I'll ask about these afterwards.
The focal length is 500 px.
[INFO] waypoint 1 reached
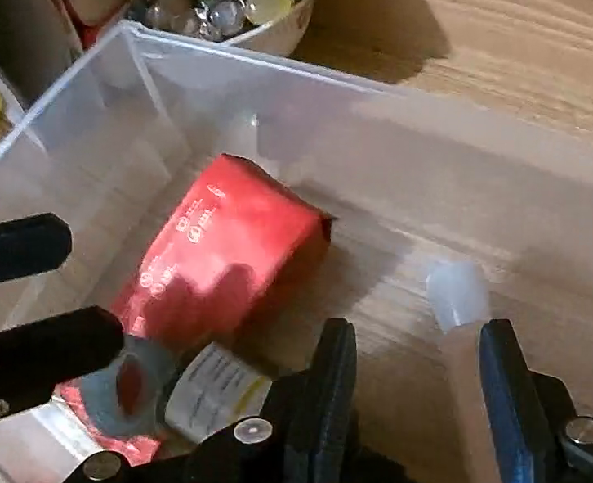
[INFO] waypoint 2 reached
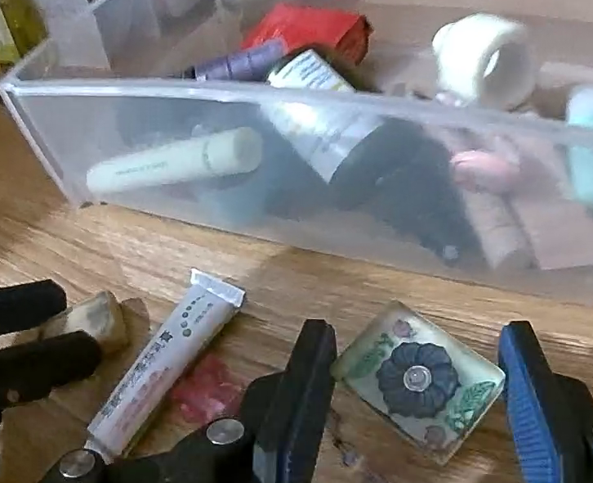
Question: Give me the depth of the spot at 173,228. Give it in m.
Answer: 0.219 m

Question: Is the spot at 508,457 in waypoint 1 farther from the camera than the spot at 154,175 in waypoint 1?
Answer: no

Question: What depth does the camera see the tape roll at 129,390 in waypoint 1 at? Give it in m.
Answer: 0.160 m

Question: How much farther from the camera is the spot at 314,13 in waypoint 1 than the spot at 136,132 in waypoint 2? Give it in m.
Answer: 0.114 m

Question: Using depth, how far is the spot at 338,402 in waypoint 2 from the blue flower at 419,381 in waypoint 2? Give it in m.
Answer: 0.046 m

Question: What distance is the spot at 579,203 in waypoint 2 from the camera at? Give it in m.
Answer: 0.113 m

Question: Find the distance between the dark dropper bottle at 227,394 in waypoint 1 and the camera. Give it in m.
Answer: 0.148 m

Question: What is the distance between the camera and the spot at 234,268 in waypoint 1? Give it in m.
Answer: 0.184 m

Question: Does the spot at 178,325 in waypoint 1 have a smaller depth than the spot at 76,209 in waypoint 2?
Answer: yes

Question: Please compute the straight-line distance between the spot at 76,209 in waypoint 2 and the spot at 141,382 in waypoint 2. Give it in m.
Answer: 0.126 m

